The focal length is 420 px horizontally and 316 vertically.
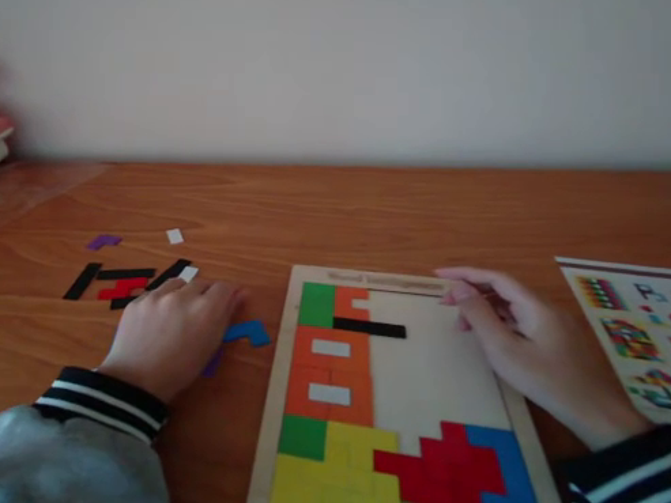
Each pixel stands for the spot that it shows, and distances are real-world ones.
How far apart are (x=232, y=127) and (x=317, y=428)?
0.745 m

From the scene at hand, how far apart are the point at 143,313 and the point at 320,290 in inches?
6.79

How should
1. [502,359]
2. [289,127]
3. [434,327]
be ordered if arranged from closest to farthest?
1. [502,359]
2. [434,327]
3. [289,127]

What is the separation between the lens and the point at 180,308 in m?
0.306

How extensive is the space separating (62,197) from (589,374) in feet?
1.926

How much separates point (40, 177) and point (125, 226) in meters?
0.229

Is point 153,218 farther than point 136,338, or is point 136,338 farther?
point 153,218

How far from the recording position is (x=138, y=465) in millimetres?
256

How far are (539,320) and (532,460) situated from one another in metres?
0.111

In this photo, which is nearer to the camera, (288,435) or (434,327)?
(288,435)

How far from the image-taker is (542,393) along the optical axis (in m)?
0.333

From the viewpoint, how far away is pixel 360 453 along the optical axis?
0.322 meters

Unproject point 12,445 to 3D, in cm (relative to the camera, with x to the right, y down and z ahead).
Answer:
(-17.2, 13.6, 22.1)

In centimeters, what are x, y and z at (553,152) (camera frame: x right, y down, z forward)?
(56.2, -36.2, 123.0)

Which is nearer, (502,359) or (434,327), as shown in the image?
(502,359)

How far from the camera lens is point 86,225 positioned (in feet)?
1.547

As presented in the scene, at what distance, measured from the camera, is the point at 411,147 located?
108.9 centimetres

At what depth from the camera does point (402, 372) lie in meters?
0.372

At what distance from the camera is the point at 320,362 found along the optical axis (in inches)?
14.40

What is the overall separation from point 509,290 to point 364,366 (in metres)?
0.134

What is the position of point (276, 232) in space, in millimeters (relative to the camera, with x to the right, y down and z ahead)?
(-70, -30, 486)

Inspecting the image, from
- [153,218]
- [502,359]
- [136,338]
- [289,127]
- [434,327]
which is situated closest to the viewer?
[136,338]

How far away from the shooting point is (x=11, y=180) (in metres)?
0.541
